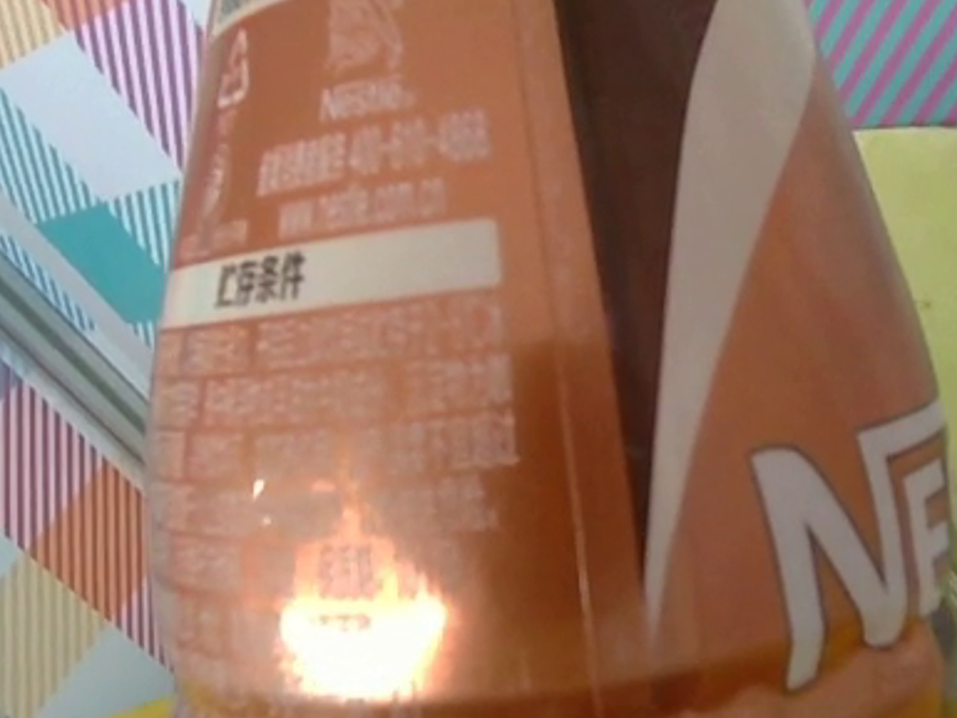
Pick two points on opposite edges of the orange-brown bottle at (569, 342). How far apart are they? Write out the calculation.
Actual span: about 5.3 cm
Edge pixels: (160, 342), (920, 342)
Span in pixels = 920 - 160 = 760 px
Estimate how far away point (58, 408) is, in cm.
71.7
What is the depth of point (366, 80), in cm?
6.1
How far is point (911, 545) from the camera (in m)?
0.064
